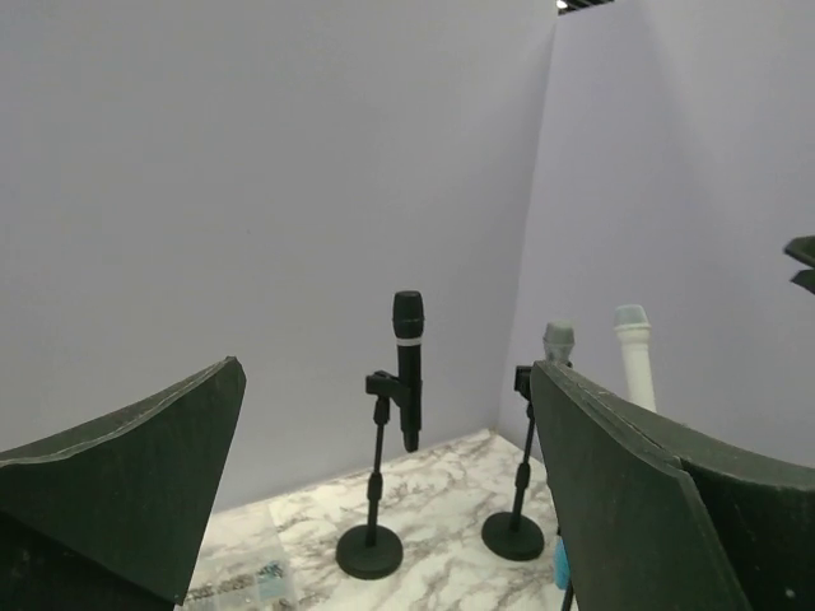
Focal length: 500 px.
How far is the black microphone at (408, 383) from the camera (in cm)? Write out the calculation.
True size ≈ 23.4 cm
Edge pixels: (408, 290), (408, 451)
Size in pixels = 451 - 290 = 161 px
Depth = focal length × true size / size in pixels = 500 × 23.4 / 161 = 72.7 cm
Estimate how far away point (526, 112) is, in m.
1.049
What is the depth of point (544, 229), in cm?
110.4
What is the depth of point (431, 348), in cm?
107.1
